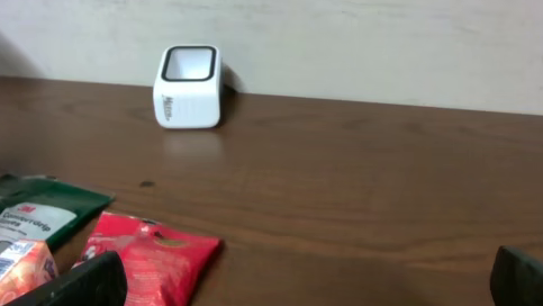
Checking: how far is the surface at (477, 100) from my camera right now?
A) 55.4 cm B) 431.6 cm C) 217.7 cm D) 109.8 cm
A)
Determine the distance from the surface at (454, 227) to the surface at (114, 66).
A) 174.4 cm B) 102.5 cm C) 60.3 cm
C)
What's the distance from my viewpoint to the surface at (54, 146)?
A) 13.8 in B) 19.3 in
B)
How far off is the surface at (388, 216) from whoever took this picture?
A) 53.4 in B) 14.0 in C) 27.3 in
B)
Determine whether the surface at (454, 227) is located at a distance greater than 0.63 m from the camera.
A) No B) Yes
A)
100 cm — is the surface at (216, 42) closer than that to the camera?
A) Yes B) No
A)
